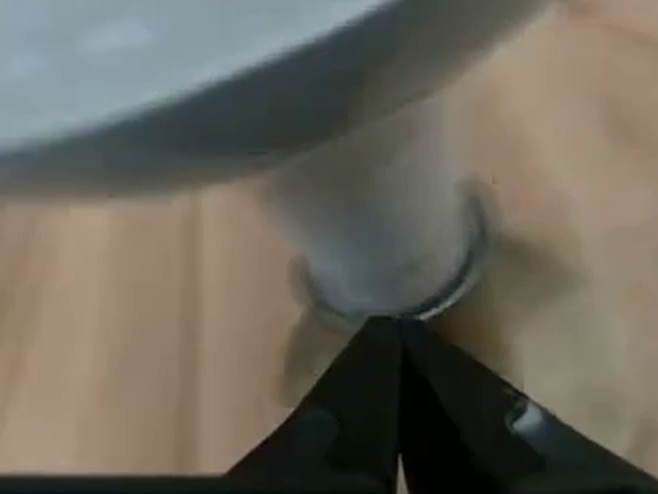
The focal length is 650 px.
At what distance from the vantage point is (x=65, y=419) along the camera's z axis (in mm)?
224

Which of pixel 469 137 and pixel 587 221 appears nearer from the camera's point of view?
pixel 587 221

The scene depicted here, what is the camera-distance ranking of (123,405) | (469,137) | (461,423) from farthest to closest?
(469,137)
(123,405)
(461,423)

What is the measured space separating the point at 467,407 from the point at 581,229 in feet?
0.493

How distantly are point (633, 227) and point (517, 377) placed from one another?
62mm

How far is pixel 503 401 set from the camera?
0.074m

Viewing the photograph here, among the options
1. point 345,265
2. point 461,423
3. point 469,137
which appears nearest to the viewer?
point 461,423

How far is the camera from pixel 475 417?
7.0cm

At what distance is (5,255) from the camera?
0.283m

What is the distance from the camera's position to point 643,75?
0.234 m

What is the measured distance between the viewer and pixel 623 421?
6.67 inches

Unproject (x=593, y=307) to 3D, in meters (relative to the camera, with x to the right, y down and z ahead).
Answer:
(0.077, 0.018, 0.190)

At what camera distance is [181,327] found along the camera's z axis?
0.760 feet

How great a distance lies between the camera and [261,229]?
247 millimetres

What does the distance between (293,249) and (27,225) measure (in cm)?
13.4

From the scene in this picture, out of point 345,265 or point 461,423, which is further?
point 345,265

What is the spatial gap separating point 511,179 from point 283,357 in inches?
3.91

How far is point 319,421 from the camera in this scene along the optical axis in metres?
0.068

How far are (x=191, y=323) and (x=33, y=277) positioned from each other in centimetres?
8.5

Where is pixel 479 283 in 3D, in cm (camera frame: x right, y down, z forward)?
(4.8, 1.1, 20.6)

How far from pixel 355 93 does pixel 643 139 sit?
172mm

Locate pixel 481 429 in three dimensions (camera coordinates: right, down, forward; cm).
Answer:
(1.6, 1.9, 6.8)

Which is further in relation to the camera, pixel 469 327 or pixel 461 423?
pixel 469 327
